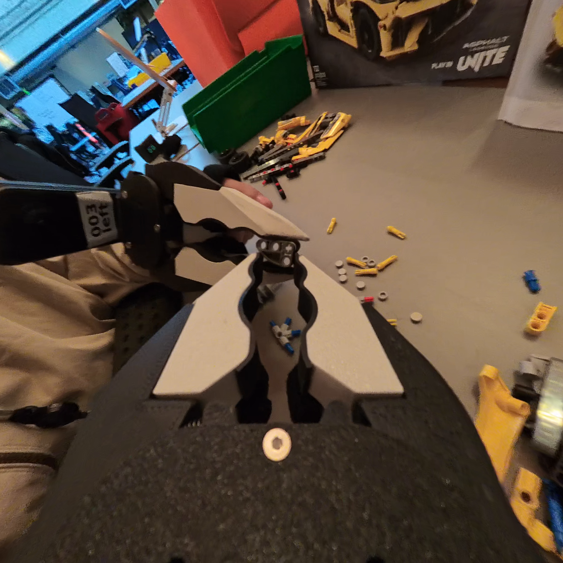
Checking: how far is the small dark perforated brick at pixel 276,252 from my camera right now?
0.141 meters
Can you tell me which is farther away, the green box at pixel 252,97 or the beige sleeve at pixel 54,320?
the green box
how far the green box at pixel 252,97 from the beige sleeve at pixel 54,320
0.540 meters
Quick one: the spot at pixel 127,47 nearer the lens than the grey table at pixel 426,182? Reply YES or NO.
NO
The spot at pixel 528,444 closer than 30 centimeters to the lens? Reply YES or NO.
YES
